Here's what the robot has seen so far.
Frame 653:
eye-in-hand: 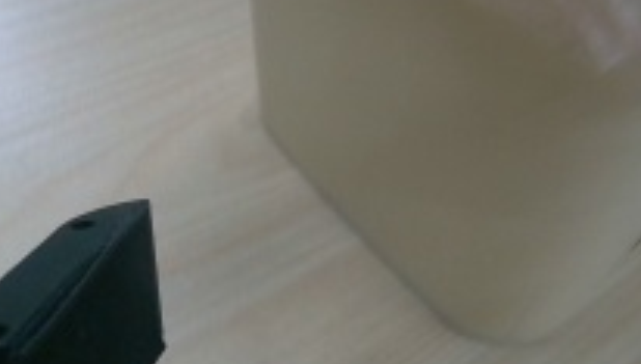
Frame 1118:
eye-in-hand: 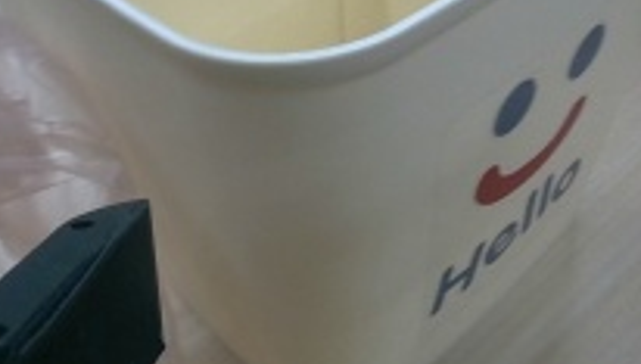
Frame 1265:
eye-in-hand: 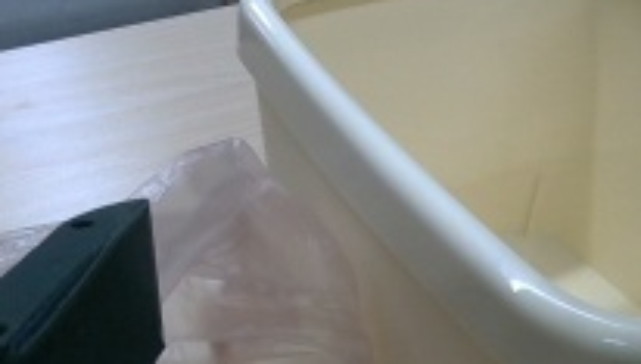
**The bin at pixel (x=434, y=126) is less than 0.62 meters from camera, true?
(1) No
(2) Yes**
(2) Yes

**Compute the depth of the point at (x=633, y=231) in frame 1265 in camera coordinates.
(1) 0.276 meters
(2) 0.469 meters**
(1) 0.276 meters

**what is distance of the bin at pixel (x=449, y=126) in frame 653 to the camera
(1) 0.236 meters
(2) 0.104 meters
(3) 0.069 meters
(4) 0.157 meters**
(4) 0.157 meters

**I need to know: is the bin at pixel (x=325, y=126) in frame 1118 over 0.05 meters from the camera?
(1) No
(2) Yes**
(2) Yes

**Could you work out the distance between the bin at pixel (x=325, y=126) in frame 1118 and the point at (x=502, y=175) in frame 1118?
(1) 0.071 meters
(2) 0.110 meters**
(1) 0.071 meters

